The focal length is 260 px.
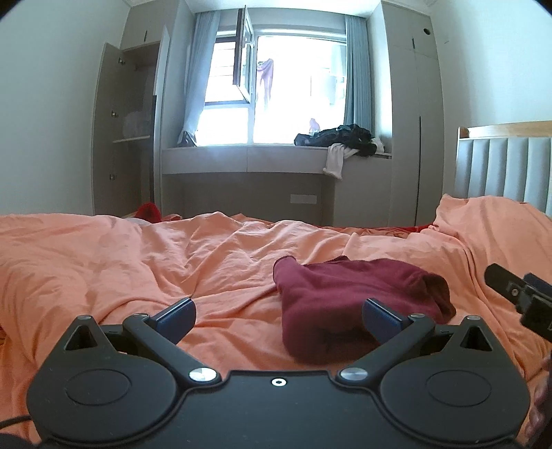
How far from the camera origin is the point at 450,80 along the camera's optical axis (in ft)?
5.126

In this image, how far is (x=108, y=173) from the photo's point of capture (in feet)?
6.005

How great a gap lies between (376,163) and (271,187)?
100.6 cm

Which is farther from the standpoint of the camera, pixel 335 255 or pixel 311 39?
pixel 311 39

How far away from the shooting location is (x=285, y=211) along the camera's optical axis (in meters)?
2.489

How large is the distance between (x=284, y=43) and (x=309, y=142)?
148.5 centimetres

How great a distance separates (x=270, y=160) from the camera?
1.883 m

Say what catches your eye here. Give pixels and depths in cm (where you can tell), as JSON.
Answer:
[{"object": "window bench", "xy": [276, 162]}, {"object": "grey padded headboard", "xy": [504, 173]}, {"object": "open wardrobe", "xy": [128, 138], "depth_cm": 188.7}, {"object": "dark red garment", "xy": [348, 297], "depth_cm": 27.4}, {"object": "orange bedsheet", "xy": [138, 263]}]

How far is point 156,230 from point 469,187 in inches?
66.59

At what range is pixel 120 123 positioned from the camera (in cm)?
184.7

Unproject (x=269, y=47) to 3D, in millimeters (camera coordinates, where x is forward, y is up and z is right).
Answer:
(2341, 2161, -124)

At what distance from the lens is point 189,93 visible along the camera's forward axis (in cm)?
205.2

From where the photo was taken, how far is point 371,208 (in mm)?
1963

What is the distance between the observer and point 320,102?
8.234 ft

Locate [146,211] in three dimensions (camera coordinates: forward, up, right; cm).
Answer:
(128.1, 15.3, -73.2)

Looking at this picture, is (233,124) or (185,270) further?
(233,124)

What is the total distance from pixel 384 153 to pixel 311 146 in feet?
1.986

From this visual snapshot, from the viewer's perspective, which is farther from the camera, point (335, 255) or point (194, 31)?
point (194, 31)
